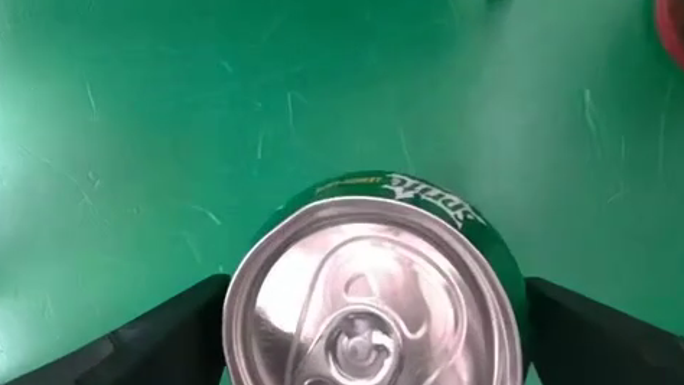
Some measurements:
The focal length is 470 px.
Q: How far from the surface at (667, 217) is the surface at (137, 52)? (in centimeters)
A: Somewhere around 24.4 cm.
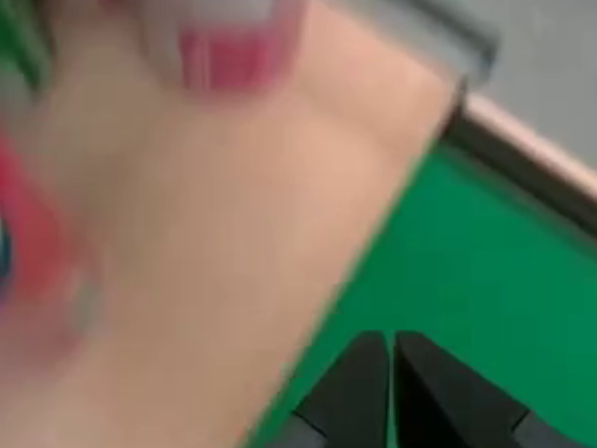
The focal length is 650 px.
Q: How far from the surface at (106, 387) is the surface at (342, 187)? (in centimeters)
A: Somewhere around 11.8 cm.
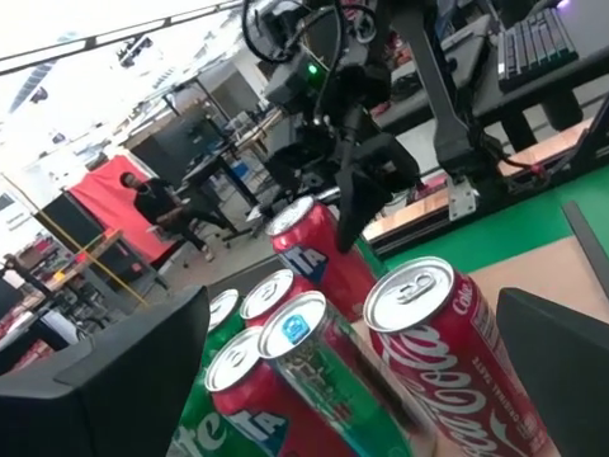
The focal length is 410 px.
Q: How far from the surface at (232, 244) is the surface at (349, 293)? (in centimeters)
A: Somewhere around 444.9 cm.
